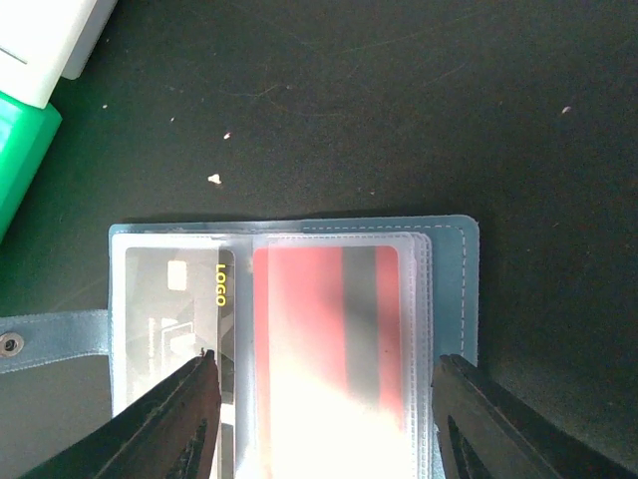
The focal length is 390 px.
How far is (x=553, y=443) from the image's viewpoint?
5.4 centimetres

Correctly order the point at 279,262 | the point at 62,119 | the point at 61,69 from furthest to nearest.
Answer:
1. the point at 62,119
2. the point at 61,69
3. the point at 279,262

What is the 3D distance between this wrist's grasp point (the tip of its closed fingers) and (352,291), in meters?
0.031

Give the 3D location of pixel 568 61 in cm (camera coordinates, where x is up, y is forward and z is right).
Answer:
(4.9, 10.6, 7.0)

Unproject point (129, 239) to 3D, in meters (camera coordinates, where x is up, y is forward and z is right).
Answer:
(0.000, 0.160, -0.077)

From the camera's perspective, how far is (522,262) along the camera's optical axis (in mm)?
111

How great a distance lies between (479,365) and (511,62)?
0.294 ft

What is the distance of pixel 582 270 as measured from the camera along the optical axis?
0.343 feet

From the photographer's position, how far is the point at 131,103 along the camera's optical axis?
18.2 cm

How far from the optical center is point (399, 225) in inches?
4.85

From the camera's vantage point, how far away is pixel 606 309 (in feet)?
0.335

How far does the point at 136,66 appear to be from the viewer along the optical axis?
180 mm

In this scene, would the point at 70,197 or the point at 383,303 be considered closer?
the point at 383,303

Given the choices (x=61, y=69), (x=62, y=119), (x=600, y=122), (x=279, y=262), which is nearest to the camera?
(x=600, y=122)

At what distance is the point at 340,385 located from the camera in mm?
121

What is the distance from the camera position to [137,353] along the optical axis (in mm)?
158

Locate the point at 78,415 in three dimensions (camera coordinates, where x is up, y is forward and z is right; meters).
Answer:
(-0.090, 0.198, -0.122)

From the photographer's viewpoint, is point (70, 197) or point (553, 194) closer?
point (553, 194)

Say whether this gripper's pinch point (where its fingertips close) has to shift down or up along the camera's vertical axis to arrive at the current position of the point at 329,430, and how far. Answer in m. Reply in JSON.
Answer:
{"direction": "down", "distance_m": 0.027}

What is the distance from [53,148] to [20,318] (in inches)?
3.89

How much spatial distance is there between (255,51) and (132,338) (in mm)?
125

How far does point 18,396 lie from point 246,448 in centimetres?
17.0

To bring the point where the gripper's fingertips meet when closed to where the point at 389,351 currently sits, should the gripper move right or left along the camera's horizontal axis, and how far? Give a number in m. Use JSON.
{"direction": "right", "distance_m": 0.019}

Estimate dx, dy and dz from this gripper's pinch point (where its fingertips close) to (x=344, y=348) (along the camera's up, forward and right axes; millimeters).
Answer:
(0, 25, 6)

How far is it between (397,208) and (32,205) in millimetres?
206
